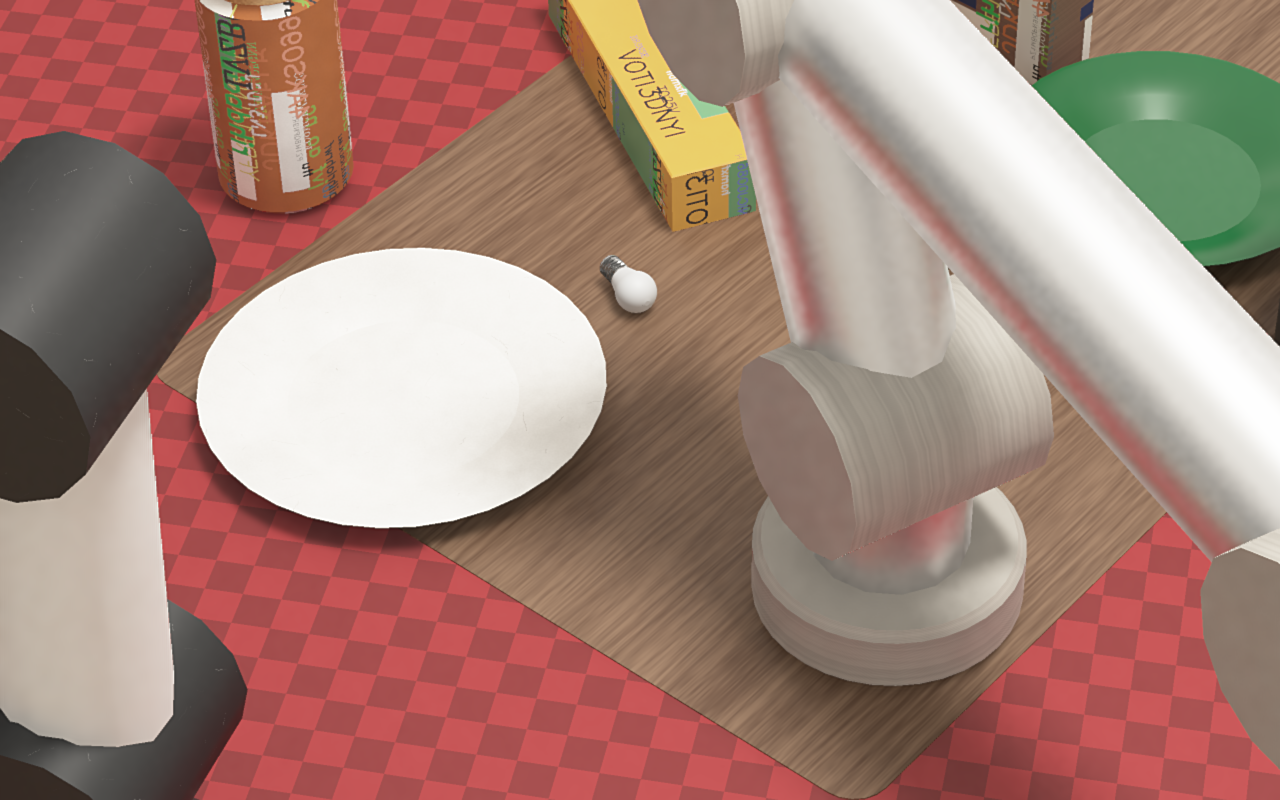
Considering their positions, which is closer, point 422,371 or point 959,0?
point 422,371

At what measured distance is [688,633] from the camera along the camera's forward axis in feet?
4.961

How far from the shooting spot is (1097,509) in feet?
5.130

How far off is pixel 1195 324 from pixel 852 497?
219mm

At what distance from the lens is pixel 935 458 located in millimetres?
1413

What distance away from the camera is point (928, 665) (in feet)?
4.841

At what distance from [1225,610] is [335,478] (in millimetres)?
520

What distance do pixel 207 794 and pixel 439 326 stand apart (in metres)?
0.305

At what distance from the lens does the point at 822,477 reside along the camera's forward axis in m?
1.419

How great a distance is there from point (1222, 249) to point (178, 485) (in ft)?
1.720

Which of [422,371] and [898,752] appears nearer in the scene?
[898,752]

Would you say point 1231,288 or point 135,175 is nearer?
point 135,175

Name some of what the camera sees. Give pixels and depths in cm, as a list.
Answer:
- plate (401, 387): 162.7 cm

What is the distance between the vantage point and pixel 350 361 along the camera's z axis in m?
1.642

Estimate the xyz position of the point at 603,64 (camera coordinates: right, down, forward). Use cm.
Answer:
(-1.9, -17.4, 176.1)

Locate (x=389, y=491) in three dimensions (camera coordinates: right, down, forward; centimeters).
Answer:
(-11.6, 4.2, 156.8)

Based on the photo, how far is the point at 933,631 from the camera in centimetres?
146.5

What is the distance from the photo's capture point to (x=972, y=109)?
4.220ft
